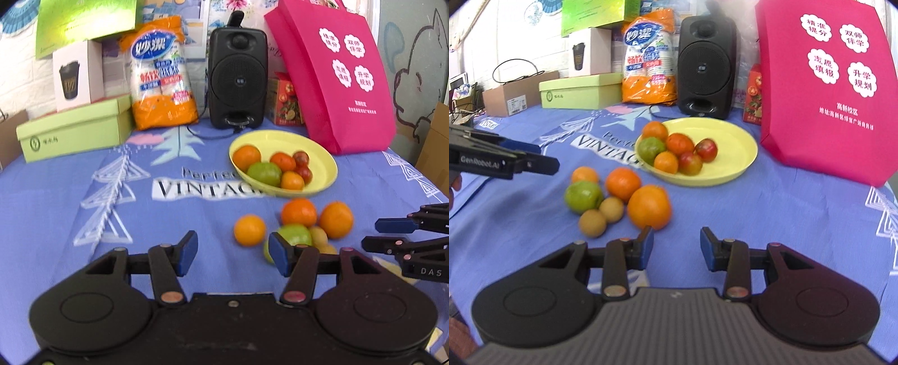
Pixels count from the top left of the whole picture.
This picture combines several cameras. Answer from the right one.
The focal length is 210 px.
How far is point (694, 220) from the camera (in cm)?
20.7
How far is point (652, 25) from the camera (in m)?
0.424
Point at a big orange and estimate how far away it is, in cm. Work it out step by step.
Location: (650, 206)
Edges: (627, 205), (671, 208)
Size in pixels = √((671 - 627)² + (208 - 205)²) = 44 px
Actual size ≈ 4.1 cm
Depth = focal length · actual size / size in pixels = 210 · 4.1 / 44 = 19.6 cm
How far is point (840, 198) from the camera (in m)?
0.227
